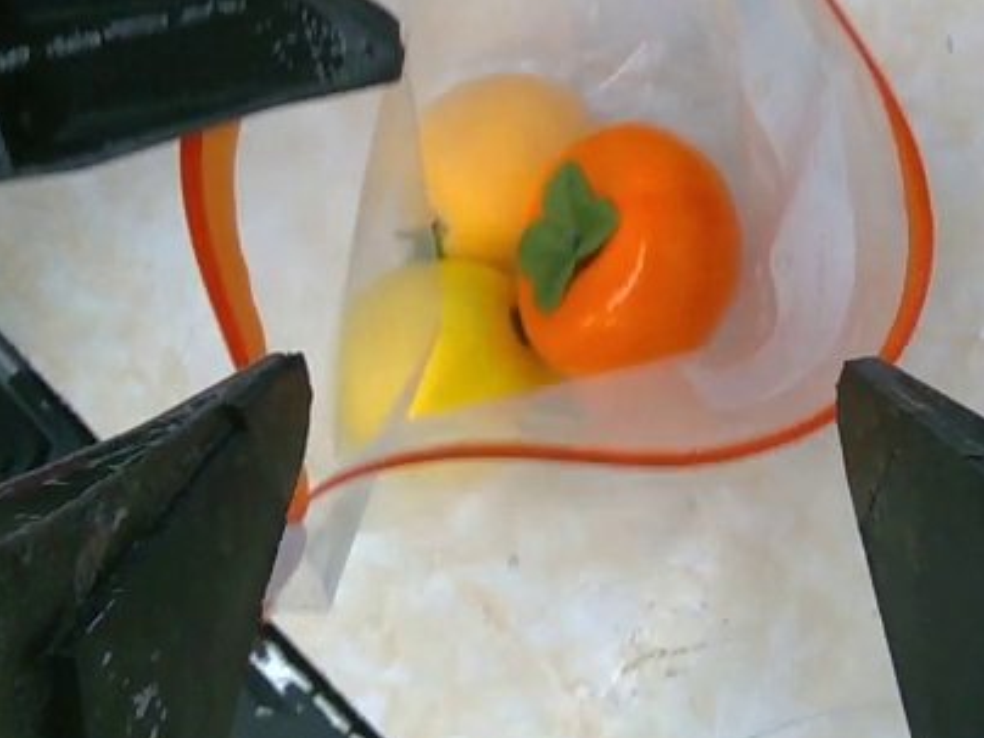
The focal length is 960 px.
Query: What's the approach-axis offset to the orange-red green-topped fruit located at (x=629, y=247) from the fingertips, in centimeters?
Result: 10.4
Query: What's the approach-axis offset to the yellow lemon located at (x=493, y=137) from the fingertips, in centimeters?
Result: 17.9
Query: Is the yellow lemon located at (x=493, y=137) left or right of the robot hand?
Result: left
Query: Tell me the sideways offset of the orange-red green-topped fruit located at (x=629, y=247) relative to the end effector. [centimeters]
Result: right: 1.3
